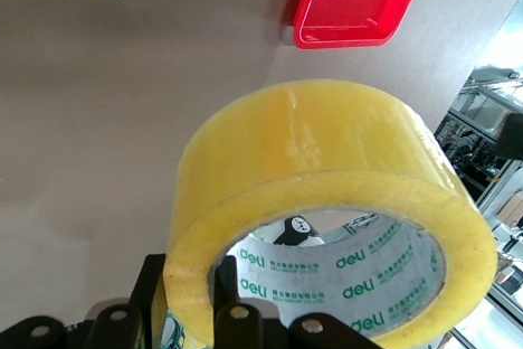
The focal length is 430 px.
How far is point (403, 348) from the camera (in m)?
0.167
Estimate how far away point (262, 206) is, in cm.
12.2
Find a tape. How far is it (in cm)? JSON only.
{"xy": [302, 147], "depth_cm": 12.3}
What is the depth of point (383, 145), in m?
0.124
